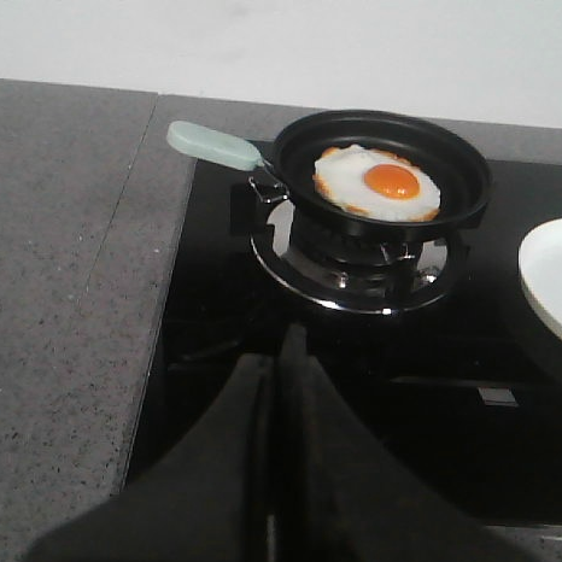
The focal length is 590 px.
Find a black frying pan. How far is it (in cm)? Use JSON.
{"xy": [461, 176], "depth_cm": 45.9}
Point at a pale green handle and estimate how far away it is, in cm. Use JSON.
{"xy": [215, 145], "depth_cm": 39.3}
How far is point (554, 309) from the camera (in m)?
0.439
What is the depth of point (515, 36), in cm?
65.9
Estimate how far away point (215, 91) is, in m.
0.700
